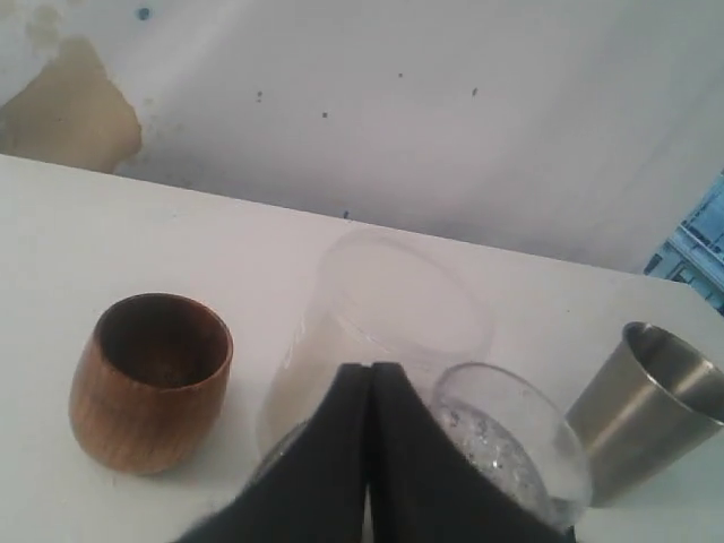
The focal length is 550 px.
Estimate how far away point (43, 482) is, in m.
0.275
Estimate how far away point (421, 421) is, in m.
0.090
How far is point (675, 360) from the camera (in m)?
0.406
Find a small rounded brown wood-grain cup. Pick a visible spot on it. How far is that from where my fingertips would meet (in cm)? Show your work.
Where the fingertips would meet: pixel (368, 395), depth ≈ 12.0 cm
Small rounded brown wood-grain cup: pixel (152, 373), depth ≈ 31.5 cm
Ahead = object depth - fingertip depth = 31.5 - 12.0 = 19.5 cm
Right of the fingertips ≈ -11.9 cm
Down from the fingertips ≈ 3.9 cm
Distance = √(ahead² + right² + down²) = √(19.5² + (-11.9)² + 3.9²) = 23.2 cm
